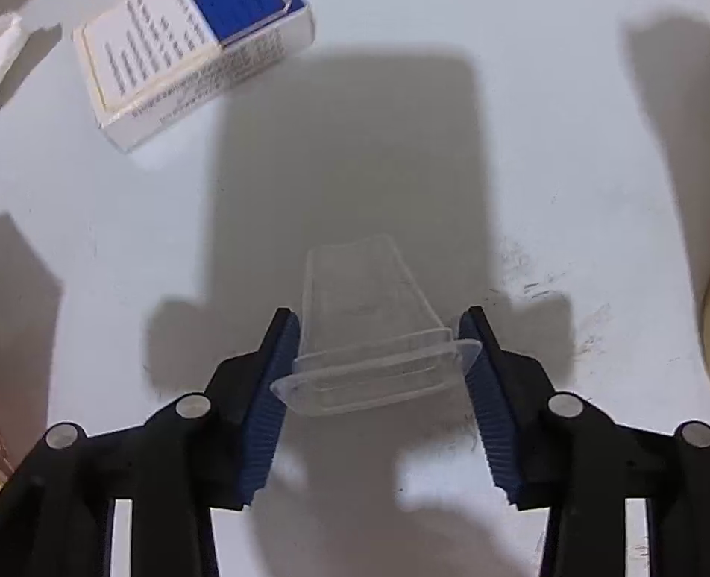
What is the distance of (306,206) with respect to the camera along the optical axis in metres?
0.142

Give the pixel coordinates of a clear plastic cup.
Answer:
(359, 295)

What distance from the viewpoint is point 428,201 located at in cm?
14.1

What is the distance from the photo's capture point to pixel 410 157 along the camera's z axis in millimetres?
143

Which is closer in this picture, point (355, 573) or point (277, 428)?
point (277, 428)

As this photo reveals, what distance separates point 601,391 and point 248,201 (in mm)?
129

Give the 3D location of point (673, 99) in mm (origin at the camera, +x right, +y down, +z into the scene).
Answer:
(131, -72, 143)

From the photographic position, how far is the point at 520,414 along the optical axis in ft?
0.258

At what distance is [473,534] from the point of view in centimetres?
12.6

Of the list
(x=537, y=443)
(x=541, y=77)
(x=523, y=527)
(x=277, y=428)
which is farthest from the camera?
(x=541, y=77)

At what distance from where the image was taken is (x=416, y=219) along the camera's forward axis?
14.0cm

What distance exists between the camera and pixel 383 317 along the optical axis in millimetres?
130

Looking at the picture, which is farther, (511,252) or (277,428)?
(511,252)

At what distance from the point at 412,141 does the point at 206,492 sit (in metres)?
0.120

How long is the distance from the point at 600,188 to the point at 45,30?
0.254 metres

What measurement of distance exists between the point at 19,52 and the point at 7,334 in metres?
0.128

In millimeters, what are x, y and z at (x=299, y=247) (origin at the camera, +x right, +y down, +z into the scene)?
(-17, -13, 140)

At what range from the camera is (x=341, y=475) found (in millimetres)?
131
